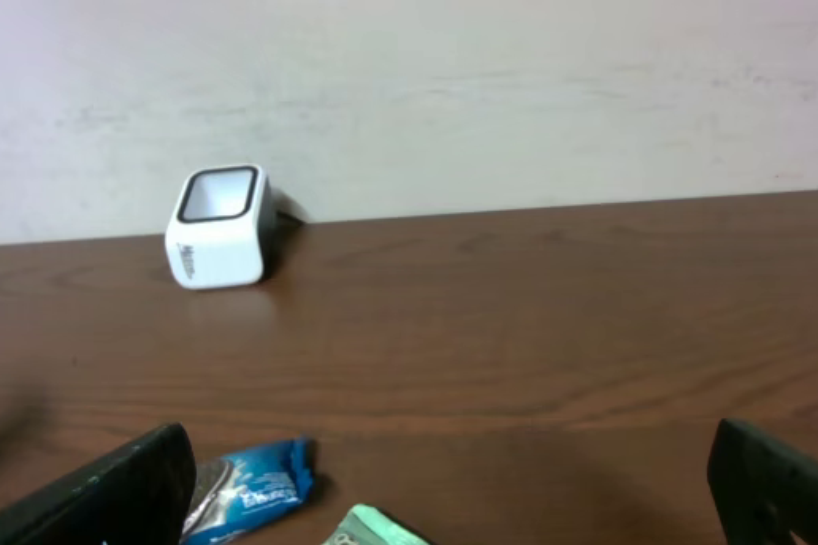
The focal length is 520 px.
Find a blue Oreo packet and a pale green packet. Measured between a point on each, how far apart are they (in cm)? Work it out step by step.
Blue Oreo packet: pixel (252, 484), depth ≈ 26.5 cm
Pale green packet: pixel (370, 544), depth ≈ 24.6 cm
Difference across the image ≈ 6.7 cm
Depth difference = 26.5 - 24.6 = 1.9 cm
Straight-line distance = √(difference across the image² + depth difference²) = √(6.7² + 1.9²) = 7.0 cm
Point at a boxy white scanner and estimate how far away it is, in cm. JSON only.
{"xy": [221, 228], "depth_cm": 48.2}
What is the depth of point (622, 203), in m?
0.617
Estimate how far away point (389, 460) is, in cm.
31.0
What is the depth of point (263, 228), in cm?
52.2
